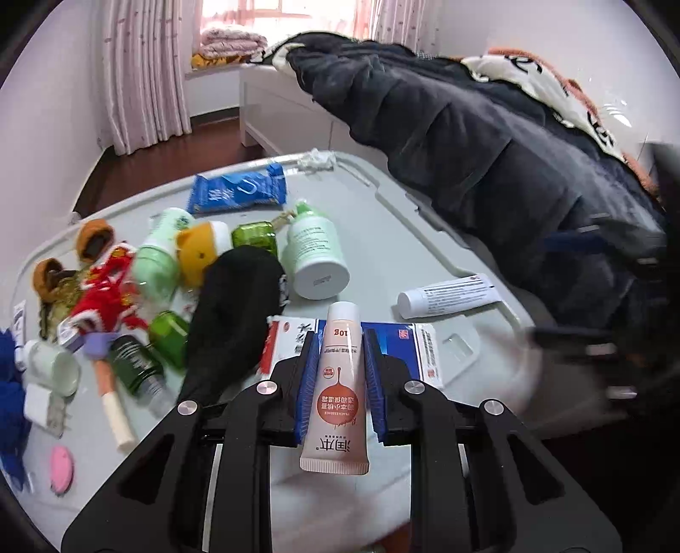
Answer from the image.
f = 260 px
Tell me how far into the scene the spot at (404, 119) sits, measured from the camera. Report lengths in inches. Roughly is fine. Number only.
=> 13
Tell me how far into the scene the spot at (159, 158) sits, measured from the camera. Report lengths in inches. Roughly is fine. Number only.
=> 46
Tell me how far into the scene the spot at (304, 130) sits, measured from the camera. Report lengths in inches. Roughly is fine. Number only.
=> 26
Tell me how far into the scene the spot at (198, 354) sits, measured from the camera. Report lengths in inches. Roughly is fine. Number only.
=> 5
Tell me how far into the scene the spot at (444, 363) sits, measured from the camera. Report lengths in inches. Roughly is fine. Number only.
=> 8
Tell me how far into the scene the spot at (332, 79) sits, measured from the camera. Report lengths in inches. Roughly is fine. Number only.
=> 16
